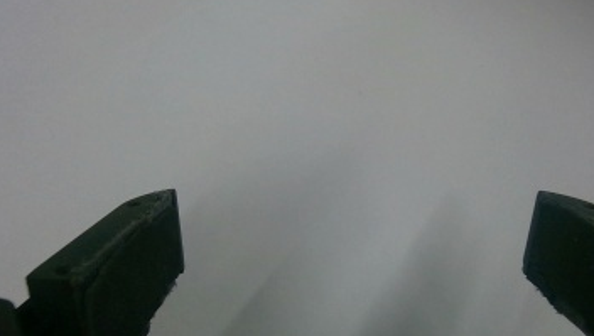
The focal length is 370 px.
the spot at pixel column 189, row 68 distance from viewpoint - 195 mm
the spot at pixel column 223, row 49 range from camera - 204 mm
the spot at pixel column 486, row 249 z-depth - 137 mm
the spot at pixel column 512, row 205 compared to the spot at pixel column 61, row 129, nearer - the spot at pixel column 512, row 205
